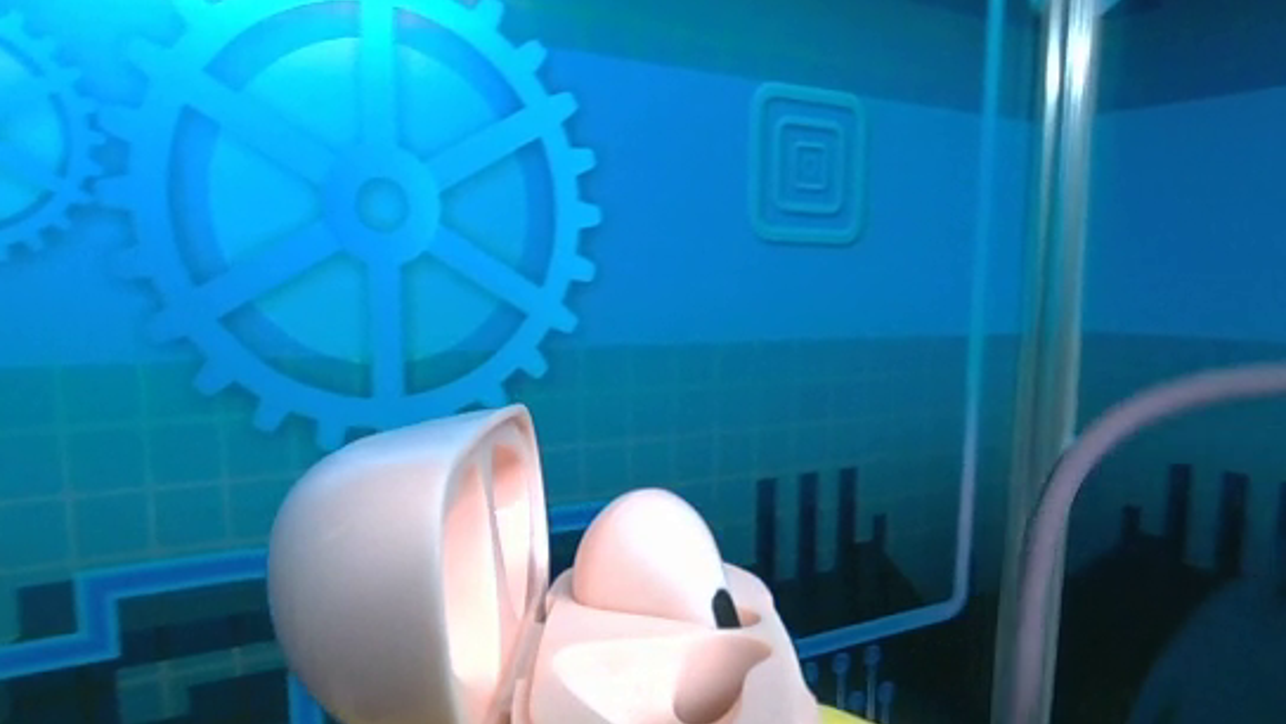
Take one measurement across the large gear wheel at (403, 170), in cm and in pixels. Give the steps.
True span ~ 25.4 cm
Endpoints: (141, 239), (562, 130)
Apparent span = sqrt((562 - 141)**2 + (239 - 130)**2) = 435 px
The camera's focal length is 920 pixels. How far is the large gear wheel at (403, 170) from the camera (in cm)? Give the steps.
Depth = focal length * true span / apparent span = 920 * 25.4 / 435 = 53.7 cm
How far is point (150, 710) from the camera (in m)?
0.501
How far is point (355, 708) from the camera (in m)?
0.067
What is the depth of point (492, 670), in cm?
7.1
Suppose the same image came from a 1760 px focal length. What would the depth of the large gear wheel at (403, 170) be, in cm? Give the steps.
Depth = focal length * true span / apparent span = 1760 * 25.4 / 435 = 102.8 cm
